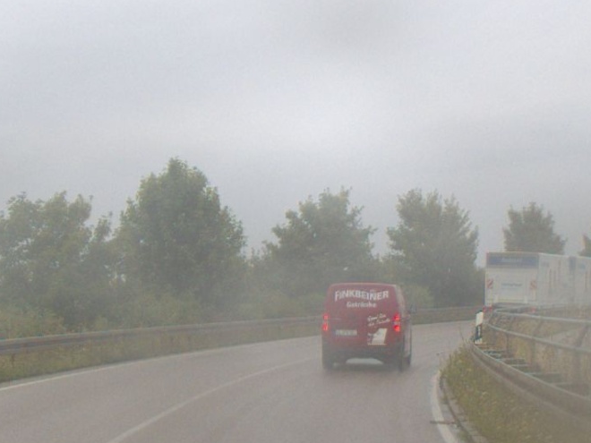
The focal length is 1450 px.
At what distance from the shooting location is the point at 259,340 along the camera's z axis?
5156 cm

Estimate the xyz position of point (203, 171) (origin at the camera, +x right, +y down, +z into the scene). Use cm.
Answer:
(-371, -191, 5829)

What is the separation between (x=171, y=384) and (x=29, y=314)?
14920mm

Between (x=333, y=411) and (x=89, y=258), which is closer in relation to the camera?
(x=333, y=411)

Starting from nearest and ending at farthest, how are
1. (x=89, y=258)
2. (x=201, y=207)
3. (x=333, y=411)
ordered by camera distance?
(x=333, y=411) < (x=89, y=258) < (x=201, y=207)

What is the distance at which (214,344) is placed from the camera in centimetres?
4630

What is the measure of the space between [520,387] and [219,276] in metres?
40.6

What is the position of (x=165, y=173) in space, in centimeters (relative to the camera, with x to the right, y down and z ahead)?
(-526, -184, 5850)

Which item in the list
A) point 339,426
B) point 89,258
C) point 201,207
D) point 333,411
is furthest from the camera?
point 201,207

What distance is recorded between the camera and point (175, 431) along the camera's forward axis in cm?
1681

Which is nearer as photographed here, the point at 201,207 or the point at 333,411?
the point at 333,411

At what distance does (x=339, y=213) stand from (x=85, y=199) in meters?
32.5

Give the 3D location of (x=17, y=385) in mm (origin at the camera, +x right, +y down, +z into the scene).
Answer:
(-4935, 2773, 25483)

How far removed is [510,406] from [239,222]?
139 ft

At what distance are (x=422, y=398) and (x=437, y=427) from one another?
5668 millimetres

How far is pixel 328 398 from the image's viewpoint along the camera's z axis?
22.9 m

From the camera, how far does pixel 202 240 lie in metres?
56.7

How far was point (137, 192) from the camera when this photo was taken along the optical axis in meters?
58.4

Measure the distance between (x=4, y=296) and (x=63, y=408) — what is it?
88.2 ft

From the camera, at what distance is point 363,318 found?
31910 millimetres

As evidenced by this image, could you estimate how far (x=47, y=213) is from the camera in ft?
147

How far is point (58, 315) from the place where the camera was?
4097cm
